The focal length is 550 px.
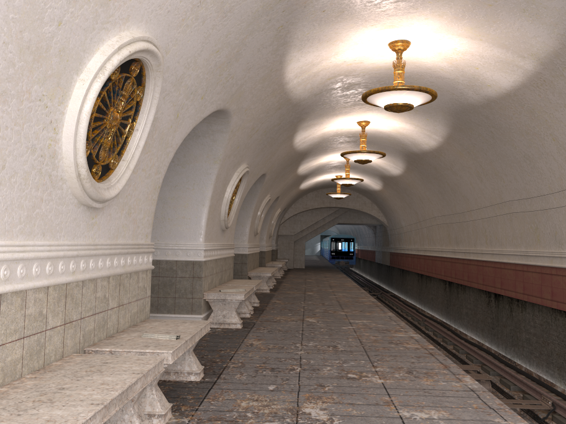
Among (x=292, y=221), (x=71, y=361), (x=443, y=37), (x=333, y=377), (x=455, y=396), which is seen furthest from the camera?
(x=292, y=221)

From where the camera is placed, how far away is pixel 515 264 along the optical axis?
1073cm

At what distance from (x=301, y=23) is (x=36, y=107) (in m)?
3.75

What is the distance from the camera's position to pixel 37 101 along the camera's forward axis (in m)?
2.86

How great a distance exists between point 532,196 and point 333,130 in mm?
4795

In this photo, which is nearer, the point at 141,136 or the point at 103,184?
the point at 103,184

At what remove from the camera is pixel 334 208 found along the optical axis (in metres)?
27.5

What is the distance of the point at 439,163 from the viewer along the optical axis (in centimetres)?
1330

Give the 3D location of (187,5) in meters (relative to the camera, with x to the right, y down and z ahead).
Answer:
(-0.70, -1.50, 3.98)

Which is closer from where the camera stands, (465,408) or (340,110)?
(465,408)

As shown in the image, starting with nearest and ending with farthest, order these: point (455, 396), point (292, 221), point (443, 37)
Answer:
point (455, 396) < point (443, 37) < point (292, 221)

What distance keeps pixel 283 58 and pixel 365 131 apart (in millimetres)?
6908

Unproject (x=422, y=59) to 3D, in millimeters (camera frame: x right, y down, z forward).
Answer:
(2042, -2234, 8035)

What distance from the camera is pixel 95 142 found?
3.62 metres

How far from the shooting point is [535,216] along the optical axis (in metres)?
9.65

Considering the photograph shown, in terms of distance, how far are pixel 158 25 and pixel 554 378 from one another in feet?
28.5

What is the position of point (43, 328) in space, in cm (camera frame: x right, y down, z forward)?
(-138, 67, 321)

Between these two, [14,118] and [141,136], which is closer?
[14,118]

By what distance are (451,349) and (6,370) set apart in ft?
36.5

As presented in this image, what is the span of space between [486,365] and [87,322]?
29.5 feet

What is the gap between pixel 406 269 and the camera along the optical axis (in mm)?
22539

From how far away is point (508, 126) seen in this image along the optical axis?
29.1 ft

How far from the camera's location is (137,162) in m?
4.59
